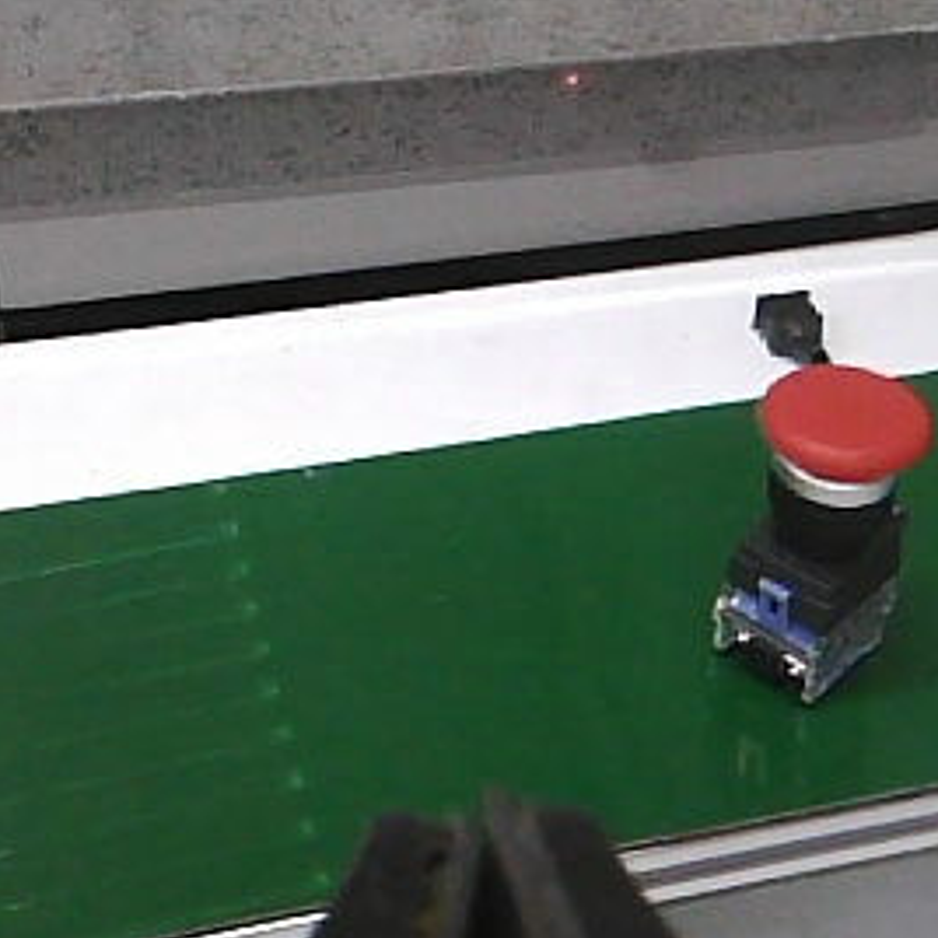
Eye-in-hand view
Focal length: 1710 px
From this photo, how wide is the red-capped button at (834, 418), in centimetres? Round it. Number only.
4

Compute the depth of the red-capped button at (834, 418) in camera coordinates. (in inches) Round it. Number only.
15

